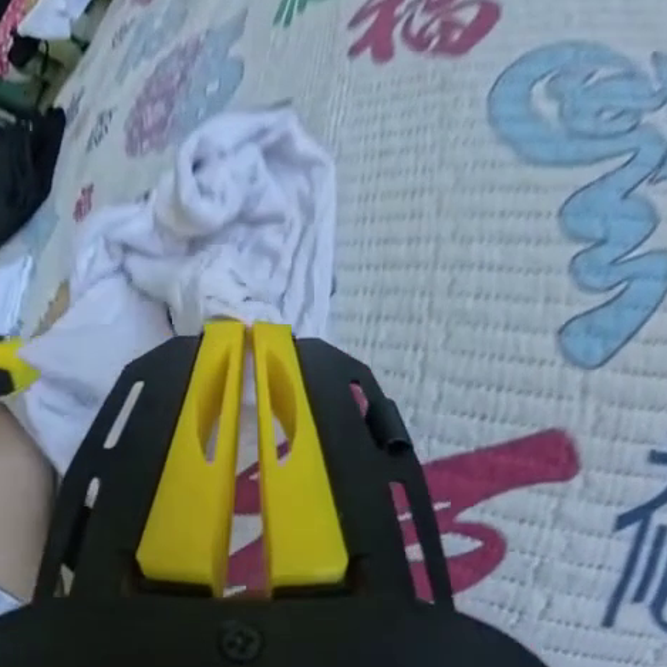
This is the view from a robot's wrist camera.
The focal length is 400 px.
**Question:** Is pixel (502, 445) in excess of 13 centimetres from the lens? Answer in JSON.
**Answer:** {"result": true}

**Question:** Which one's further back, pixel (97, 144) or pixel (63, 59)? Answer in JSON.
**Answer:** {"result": "pixel (63, 59)"}

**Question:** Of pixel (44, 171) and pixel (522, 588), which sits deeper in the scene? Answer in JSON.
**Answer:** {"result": "pixel (44, 171)"}

